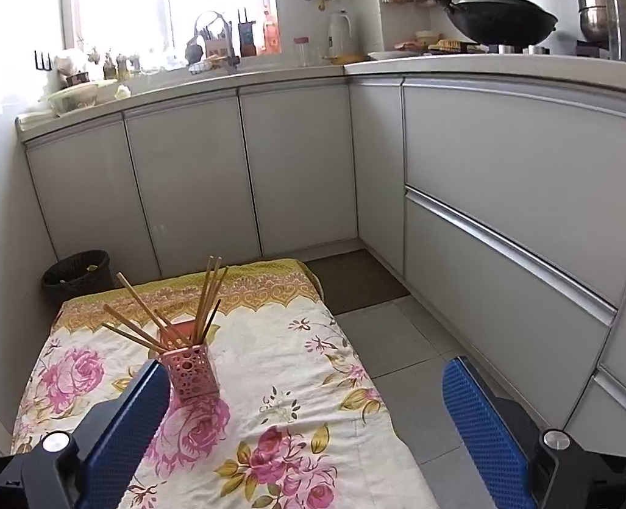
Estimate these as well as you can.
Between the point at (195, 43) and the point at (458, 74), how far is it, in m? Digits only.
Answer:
1.377
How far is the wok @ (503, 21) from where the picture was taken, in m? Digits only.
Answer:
0.741
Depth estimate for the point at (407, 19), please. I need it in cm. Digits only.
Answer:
143.9
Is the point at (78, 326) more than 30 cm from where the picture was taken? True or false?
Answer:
true
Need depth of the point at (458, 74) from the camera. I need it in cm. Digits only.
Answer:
71.5
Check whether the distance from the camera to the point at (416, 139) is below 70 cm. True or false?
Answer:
false
